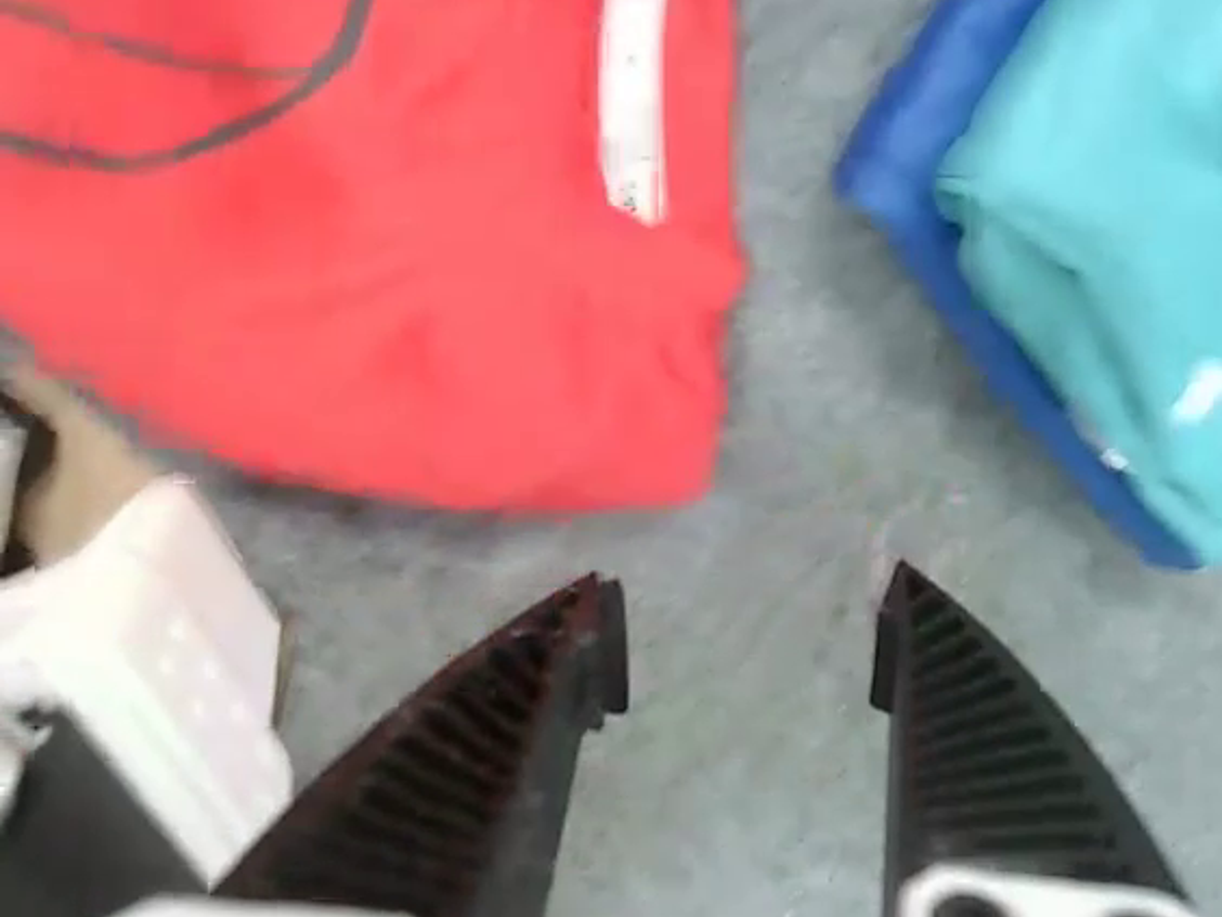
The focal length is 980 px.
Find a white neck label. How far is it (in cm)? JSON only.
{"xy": [631, 92], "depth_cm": 21.5}
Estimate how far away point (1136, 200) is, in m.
0.22
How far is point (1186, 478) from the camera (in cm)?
26.1
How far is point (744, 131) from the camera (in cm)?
22.6
